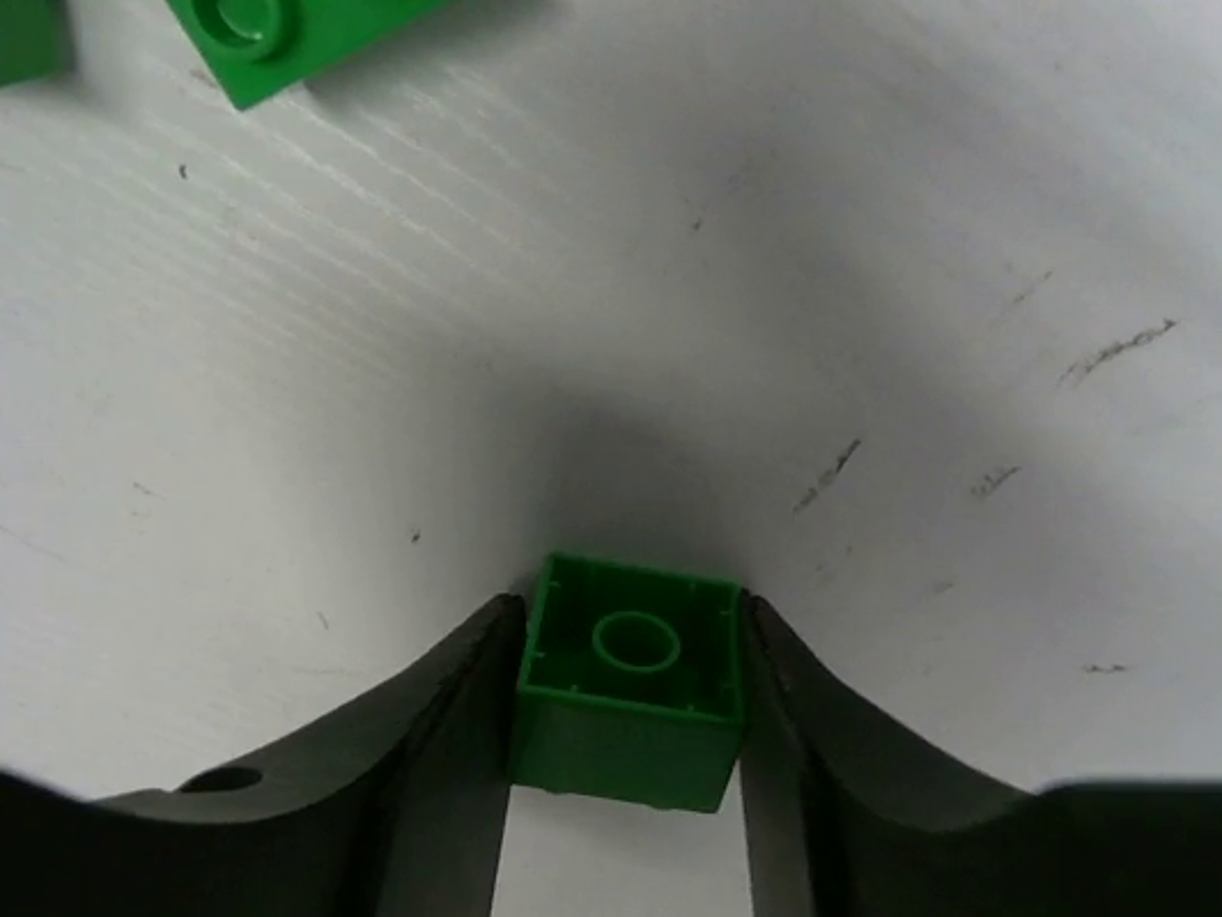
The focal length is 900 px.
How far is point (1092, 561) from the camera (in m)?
0.14
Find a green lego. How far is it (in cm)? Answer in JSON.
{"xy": [630, 702], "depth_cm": 12.0}
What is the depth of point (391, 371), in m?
0.13
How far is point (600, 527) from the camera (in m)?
0.14
